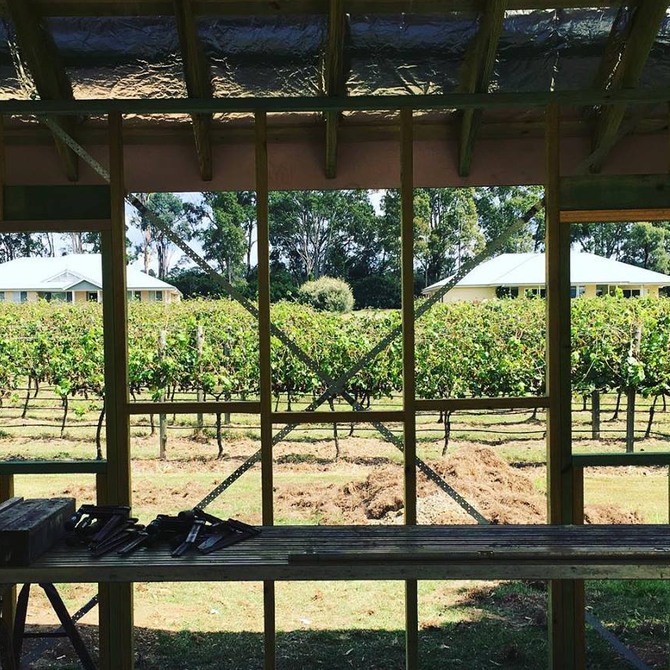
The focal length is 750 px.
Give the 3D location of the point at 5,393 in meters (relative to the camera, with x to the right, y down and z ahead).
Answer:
(-3.96, 0.71, 8.95)

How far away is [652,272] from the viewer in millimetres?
6612

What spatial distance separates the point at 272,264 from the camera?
7.91 metres

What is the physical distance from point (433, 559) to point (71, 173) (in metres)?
2.87

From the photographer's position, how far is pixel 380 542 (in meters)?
2.90

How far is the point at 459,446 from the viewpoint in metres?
9.01

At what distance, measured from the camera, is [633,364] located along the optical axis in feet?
24.8

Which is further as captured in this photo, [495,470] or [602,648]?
[495,470]

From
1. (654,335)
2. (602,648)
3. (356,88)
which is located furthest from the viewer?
(654,335)

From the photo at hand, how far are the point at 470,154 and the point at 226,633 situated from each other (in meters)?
3.47

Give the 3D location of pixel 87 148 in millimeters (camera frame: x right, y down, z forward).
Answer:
(-1422, -1074, 4279)

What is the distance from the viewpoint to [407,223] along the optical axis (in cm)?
375

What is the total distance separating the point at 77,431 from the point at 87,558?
22.7 feet

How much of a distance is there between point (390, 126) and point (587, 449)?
5.80m

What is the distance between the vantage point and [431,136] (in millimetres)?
4298

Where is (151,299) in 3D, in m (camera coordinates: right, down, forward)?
(-1.94, -0.38, 7.94)

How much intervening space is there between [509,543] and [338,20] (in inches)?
91.7

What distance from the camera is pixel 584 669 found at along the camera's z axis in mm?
3769

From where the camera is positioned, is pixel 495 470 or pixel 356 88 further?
pixel 495 470

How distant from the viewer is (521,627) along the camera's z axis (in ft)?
17.3

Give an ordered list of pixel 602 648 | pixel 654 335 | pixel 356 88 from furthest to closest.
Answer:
pixel 654 335 > pixel 602 648 > pixel 356 88

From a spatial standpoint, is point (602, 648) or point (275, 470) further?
point (275, 470)

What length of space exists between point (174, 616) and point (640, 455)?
340cm
